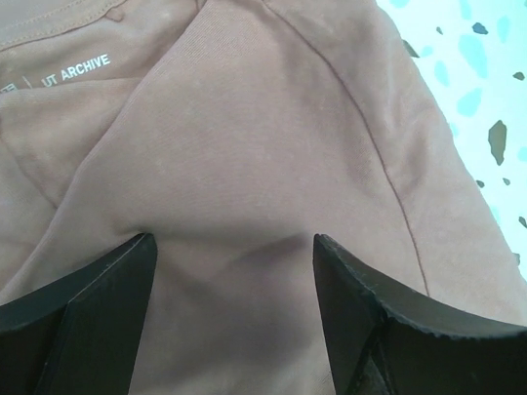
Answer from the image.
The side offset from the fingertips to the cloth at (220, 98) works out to 0.004 m left.
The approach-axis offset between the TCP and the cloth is 0.042 m.
